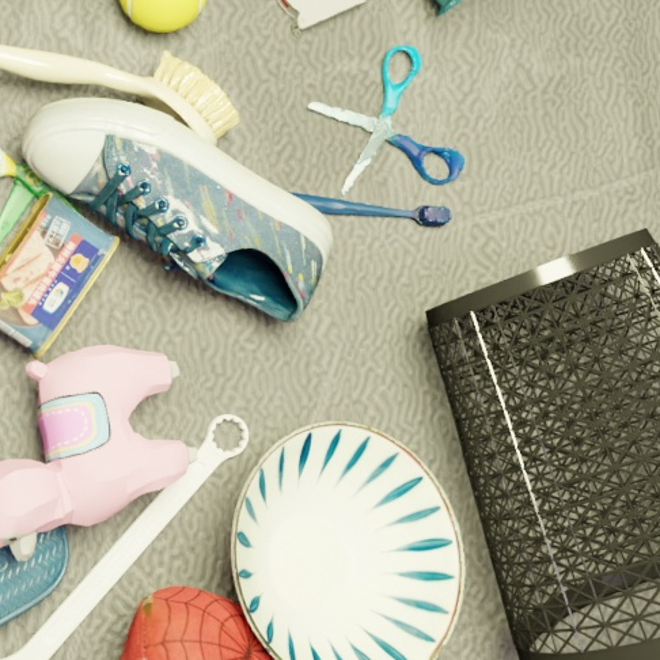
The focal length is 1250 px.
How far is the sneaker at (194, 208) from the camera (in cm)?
84.3
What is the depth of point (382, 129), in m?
0.932
